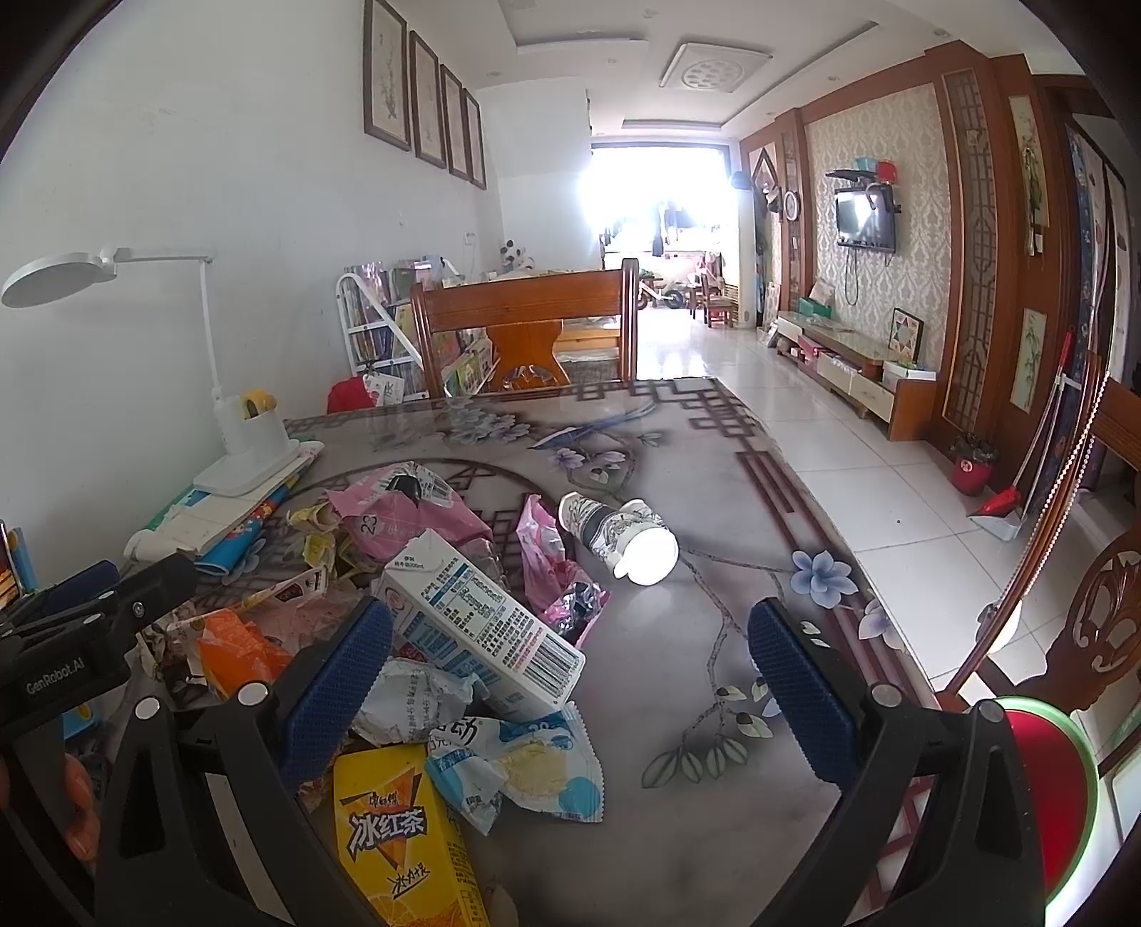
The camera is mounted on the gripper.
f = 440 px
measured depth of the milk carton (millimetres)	203
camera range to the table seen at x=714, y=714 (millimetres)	219
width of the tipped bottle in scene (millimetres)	87
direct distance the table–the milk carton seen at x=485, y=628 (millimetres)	141
